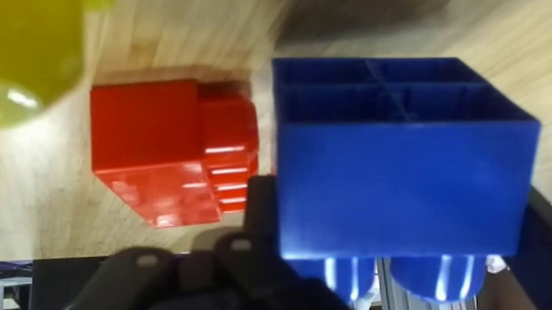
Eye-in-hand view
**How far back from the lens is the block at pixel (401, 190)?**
The camera is 5.6 inches from the block at pixel (401, 190).

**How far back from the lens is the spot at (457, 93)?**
The camera is 6.0 inches from the spot at (457, 93).

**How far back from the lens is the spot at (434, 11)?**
The camera is 6.8 inches from the spot at (434, 11).

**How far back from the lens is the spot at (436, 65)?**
The camera is 6.7 inches from the spot at (436, 65).

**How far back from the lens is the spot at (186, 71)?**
The camera is 7.8 inches from the spot at (186, 71).

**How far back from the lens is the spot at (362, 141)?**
The camera is 5.4 inches from the spot at (362, 141).

